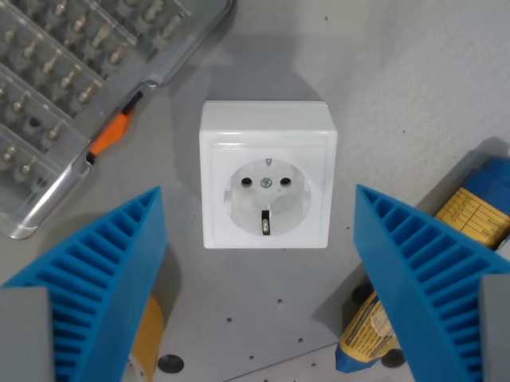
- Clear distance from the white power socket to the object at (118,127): 36 mm
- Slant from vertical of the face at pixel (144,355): 0°
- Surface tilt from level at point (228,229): 1°
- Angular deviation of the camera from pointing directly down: 26°
